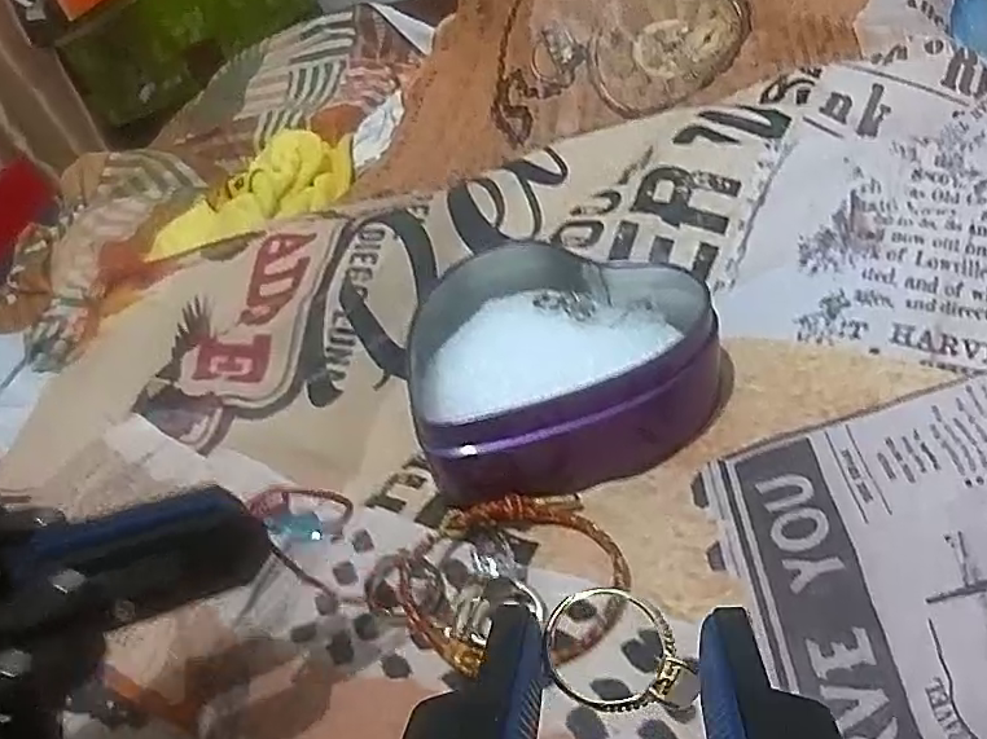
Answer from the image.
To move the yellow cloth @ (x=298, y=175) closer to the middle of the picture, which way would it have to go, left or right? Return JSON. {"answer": "right"}
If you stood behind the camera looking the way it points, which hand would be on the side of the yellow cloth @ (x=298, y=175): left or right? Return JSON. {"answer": "left"}
